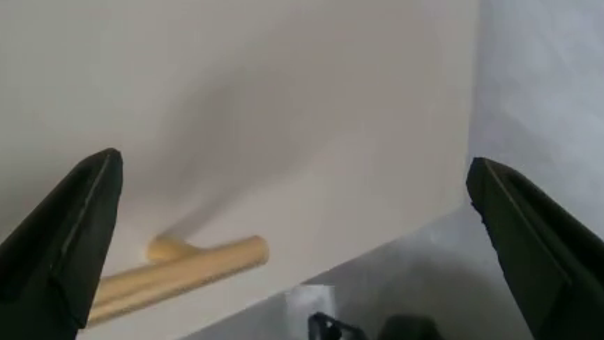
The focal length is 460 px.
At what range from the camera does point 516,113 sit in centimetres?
65.3

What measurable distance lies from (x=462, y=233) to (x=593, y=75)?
263mm

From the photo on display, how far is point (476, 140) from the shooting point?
0.680 metres

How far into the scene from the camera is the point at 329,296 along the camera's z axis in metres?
0.806

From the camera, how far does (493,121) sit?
670 mm

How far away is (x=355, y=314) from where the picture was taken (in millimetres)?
783

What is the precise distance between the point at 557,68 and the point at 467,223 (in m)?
0.237

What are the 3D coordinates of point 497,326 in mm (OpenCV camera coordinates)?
(275, 223, 666)

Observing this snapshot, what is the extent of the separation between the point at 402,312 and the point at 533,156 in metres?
0.305

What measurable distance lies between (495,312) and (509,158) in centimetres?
22.0

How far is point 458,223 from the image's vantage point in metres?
0.689

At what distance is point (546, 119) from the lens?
0.635 metres

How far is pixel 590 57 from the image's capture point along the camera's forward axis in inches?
23.94

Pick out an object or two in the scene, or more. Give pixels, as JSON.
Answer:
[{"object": "door handle", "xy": [187, 269]}]

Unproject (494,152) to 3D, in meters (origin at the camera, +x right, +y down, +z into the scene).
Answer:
(0.269, -0.024, 0.667)
